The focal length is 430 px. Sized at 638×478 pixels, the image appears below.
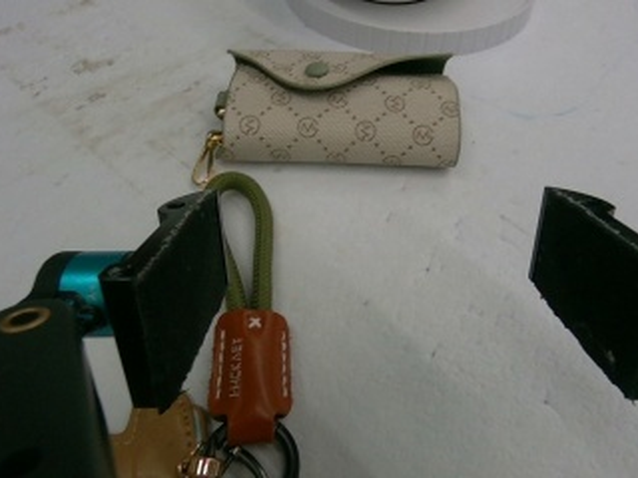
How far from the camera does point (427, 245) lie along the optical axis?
16.9 centimetres

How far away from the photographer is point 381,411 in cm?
13.3

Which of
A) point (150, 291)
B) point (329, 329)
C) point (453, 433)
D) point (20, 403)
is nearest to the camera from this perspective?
point (20, 403)

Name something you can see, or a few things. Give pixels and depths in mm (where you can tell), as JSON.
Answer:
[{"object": "beige monogrammed key pouch", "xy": [347, 110], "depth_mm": 181}, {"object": "olive-strapped leather keyring", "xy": [244, 349]}]

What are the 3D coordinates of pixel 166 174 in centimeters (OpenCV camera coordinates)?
(-6.6, -2.8, 19.4)

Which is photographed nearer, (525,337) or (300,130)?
(525,337)

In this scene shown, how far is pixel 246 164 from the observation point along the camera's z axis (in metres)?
0.20

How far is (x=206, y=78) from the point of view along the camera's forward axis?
0.770 ft

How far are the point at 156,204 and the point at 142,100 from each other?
0.239 feet

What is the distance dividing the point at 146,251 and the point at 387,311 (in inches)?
3.72

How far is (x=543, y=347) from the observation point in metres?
0.14

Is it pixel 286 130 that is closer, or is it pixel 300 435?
pixel 300 435

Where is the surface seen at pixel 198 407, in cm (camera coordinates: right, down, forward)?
(-3.7, 5.2, 13.5)

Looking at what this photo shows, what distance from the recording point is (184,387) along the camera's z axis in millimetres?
140

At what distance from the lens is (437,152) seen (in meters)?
0.18

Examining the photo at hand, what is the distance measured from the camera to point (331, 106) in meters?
0.18

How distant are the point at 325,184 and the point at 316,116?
0.03m

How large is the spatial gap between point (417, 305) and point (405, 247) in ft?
0.08
